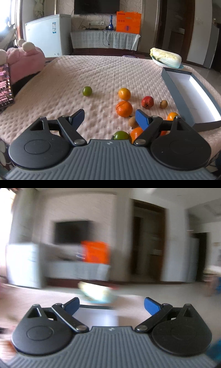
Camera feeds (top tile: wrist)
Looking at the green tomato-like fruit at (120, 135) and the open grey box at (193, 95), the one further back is the open grey box.
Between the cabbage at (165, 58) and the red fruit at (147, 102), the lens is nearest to the red fruit.
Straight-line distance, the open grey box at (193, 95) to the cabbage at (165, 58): 270 millimetres.
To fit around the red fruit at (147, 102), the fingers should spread 36 millimetres.
